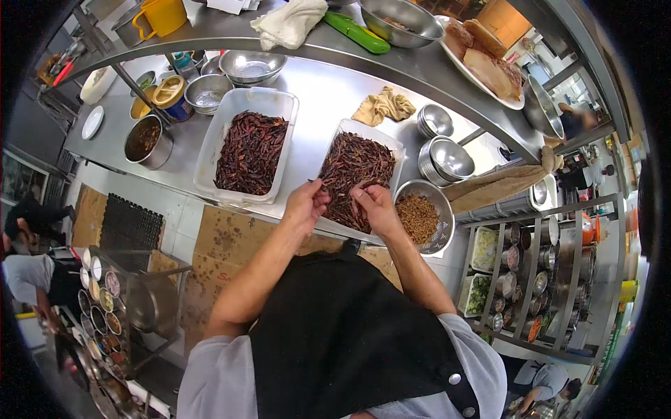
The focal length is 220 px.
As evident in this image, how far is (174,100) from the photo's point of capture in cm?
55.5

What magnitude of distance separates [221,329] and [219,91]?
2.597 feet

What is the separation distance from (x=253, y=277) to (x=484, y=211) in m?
1.672

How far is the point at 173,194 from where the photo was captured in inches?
58.56

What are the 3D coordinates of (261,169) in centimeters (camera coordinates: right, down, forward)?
(-19.2, -11.6, 60.4)

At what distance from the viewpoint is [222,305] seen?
0.353m

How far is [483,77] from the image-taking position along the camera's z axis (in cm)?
23.4

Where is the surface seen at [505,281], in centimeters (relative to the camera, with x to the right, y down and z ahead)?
(125.0, 50.8, 104.7)

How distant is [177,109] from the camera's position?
0.604 m

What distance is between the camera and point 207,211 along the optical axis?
60.42 inches

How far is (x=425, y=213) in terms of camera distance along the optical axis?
2.320 feet

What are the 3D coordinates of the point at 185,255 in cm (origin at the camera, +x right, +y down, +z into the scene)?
(-115.8, 38.3, 145.0)

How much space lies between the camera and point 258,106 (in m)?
0.608

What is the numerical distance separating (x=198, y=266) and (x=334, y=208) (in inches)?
54.39

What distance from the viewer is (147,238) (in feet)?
4.773

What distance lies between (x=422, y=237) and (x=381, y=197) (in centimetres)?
35.3

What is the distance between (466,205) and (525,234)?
3.637 feet

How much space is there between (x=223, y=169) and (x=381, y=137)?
0.544m
